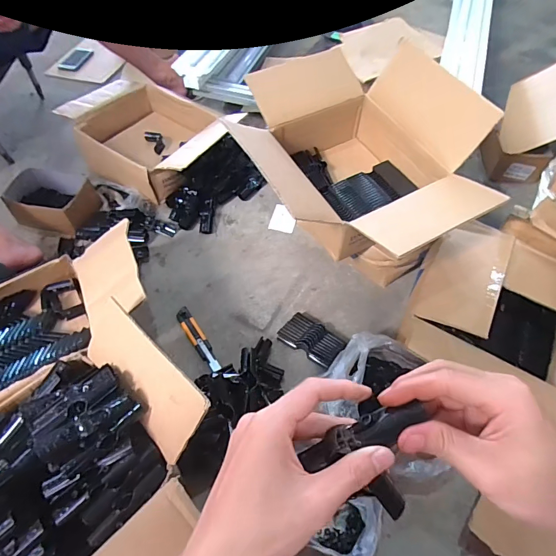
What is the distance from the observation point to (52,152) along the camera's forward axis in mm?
1259

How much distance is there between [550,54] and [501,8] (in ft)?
1.630

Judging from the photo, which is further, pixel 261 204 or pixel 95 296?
pixel 261 204

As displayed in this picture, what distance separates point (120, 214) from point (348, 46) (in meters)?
0.967

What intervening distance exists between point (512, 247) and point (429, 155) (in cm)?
26.8

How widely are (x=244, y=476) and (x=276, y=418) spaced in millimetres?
41

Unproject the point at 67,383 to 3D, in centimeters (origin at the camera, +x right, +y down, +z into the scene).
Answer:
(-35.1, 17.5, 64.9)

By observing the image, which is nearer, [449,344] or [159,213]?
[449,344]

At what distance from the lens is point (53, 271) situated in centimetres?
87.1

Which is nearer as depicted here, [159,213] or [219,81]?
[159,213]

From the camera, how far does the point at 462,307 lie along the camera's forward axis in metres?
0.753

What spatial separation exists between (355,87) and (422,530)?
0.923 metres

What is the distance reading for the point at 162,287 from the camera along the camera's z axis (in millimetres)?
954

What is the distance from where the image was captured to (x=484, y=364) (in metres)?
0.659

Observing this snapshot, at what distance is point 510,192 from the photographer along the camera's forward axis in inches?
44.71

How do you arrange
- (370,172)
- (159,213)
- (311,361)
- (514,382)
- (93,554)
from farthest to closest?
(159,213)
(370,172)
(311,361)
(93,554)
(514,382)

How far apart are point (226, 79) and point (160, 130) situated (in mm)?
269

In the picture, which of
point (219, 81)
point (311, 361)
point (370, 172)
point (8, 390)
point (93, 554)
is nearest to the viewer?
point (93, 554)

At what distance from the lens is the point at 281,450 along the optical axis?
0.259m

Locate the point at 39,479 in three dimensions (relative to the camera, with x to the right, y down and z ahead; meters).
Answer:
(-0.344, 0.289, 0.561)

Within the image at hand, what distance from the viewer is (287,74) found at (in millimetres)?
897

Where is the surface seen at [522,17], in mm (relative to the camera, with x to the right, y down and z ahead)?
(1089, -1162, 1737)

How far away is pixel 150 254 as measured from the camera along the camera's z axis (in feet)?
3.316
